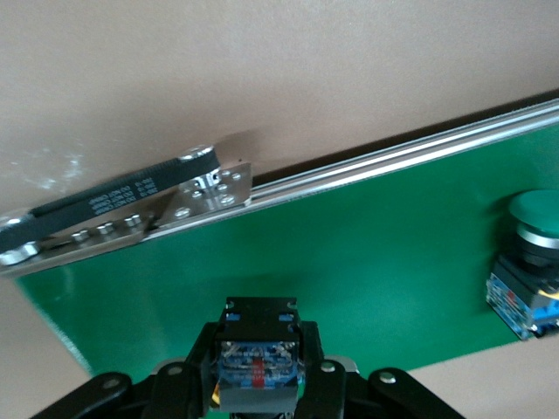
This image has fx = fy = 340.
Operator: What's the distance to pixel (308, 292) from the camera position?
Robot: 19.1 cm
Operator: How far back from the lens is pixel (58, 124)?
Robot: 20.5 cm
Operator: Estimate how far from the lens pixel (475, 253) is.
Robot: 18.9 cm
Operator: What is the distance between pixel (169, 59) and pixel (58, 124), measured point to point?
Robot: 8.0 cm
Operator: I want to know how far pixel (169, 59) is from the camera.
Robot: 19.6 cm
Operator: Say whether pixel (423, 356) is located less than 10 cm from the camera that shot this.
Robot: no
